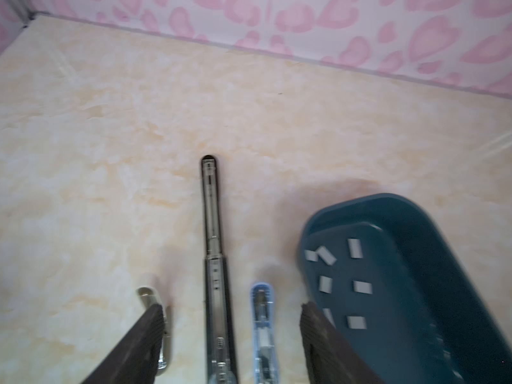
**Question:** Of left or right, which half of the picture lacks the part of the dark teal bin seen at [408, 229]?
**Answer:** left

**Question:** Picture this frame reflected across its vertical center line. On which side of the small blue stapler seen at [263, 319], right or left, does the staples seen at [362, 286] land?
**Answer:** left

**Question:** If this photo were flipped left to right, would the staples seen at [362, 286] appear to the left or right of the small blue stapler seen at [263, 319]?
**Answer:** left

